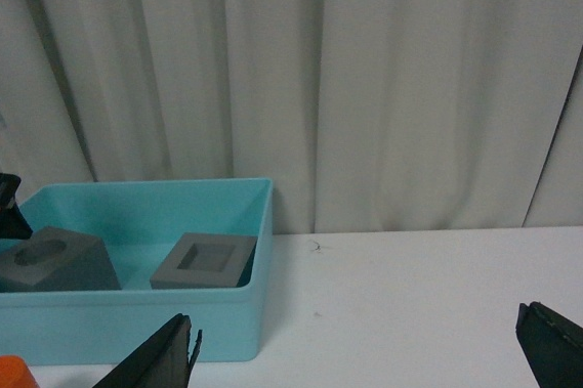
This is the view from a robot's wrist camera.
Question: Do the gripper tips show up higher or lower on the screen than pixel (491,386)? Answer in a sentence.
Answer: The gripper tips are higher in the image.

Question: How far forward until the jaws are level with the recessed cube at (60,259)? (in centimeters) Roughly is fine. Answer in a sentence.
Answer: Along where the gripper points, the separation between its tips and the recessed cube at (60,259) is 28 centimeters.

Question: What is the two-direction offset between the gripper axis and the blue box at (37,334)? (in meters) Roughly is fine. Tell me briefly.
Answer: Go 0.27 meters to the left and 0.21 meters down.

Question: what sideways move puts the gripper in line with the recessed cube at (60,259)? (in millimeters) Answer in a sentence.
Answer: The off-center distance of the recessed cube at (60,259) from the gripper centerline is 274 millimeters to the left.

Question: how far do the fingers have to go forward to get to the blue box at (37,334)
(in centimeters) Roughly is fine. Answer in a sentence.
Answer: Projected onto the approach axis, the distance from the fingertips to the blue box at (37,334) comes to 21 centimeters.

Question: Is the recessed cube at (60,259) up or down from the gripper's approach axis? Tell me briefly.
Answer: The gripper should go down.

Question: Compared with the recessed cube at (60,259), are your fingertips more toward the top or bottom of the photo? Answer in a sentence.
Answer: The fingertips are closer to the bottom edge than the recessed cube at (60,259).

